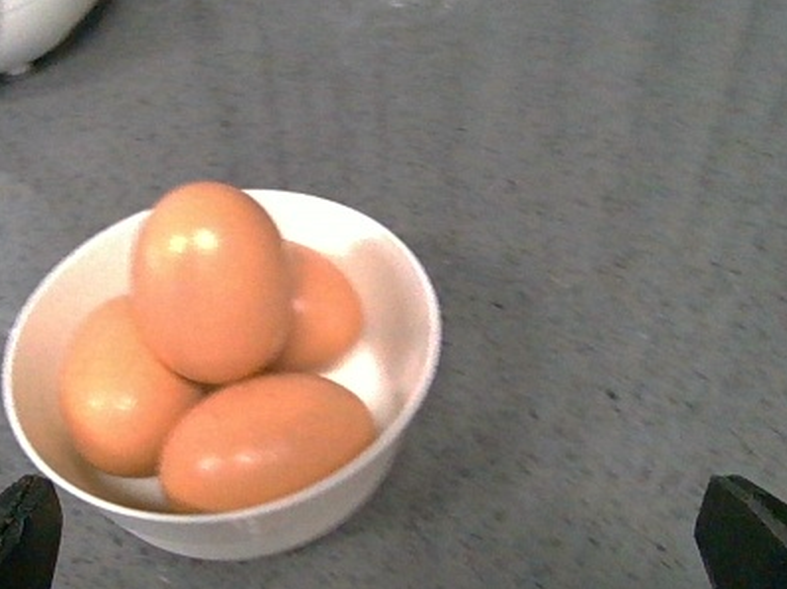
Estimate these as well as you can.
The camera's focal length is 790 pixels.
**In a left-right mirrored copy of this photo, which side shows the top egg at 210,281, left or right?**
Right.

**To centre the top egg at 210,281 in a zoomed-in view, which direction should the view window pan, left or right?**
Left.

